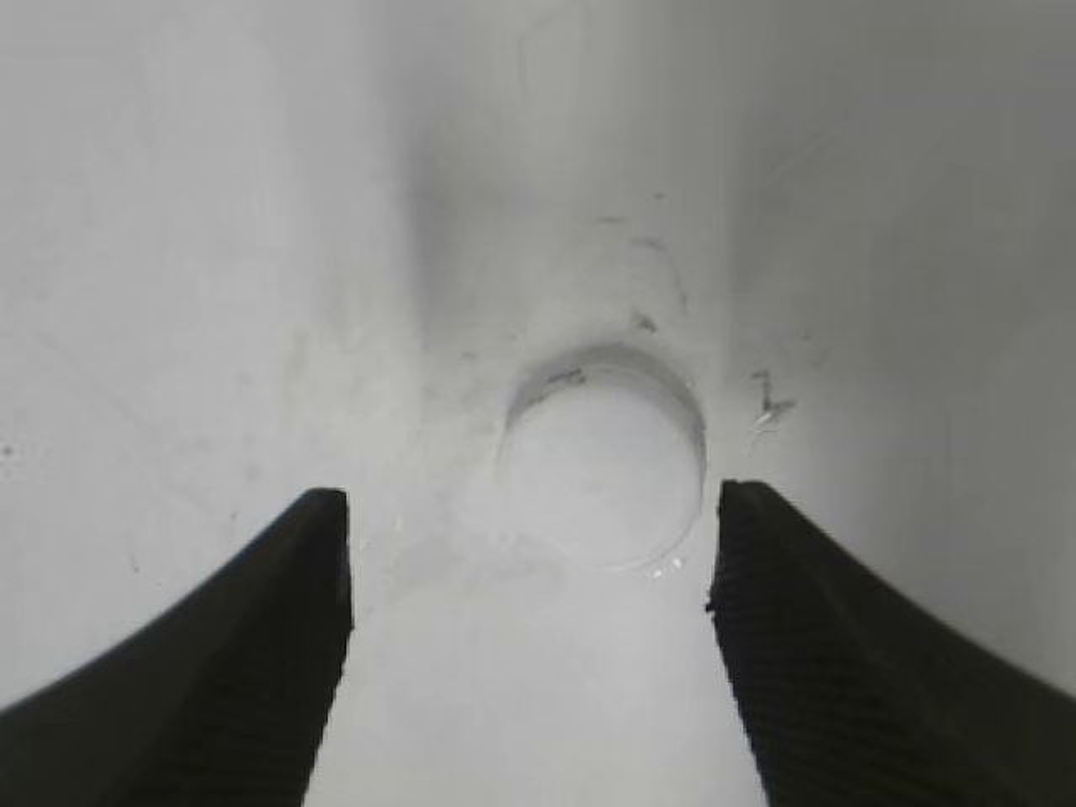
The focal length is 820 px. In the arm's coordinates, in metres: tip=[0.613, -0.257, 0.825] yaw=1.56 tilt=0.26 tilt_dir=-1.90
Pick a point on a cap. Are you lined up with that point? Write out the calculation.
Cap: pixel (602, 458)
Spot straight below the gripper: (575, 449)
Offset right in the picture ≈ 0.005 m
Offset up in the picture ≈ -0.002 m
Picture right, in the arm's axes = (cos(yaw), sin(yaw)) = (cos(1.56), sin(1.56)) = (0.011, 1.000)
Picture up, in the arm's axes = (-sin(yaw), cos(yaw)) = (-1.000, 0.011)
Move = offset right × picture right + offset up × picture up = 0.005 × (0.011, 1.000) + (-0.002) × (-1.000, 0.011) = (0.002, 0.005) m
New position = tip + move = (0.613, -0.257) + (0.002, 0.005) = (0.615, -0.252) m
Length of the move = √(0.002² + 0.005²) = 0.005 m
Lined up (within 0.02 m)? 0.005 < 0.02, so yes
